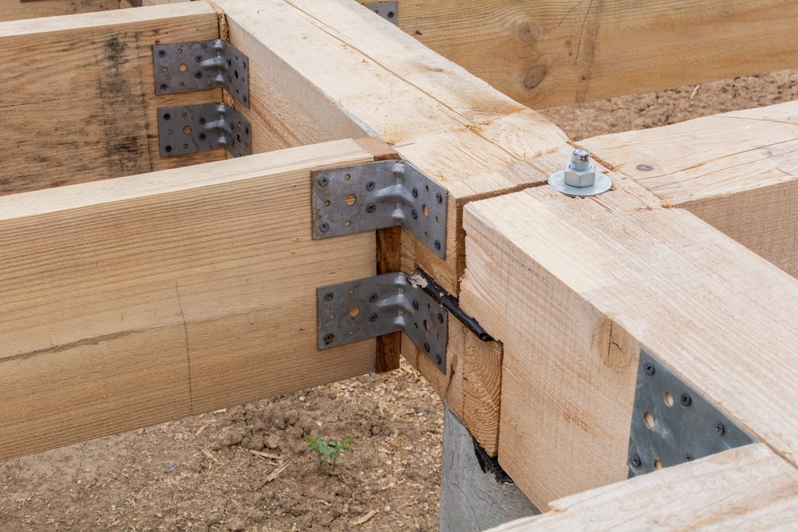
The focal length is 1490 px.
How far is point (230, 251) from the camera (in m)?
1.285
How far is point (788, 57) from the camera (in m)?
2.130
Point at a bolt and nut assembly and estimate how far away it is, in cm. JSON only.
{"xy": [580, 177], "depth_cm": 122.5}
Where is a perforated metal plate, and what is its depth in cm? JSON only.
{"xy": [380, 202], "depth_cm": 133.6}
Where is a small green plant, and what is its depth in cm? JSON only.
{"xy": [327, 451], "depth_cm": 219.6}
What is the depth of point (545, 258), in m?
1.137
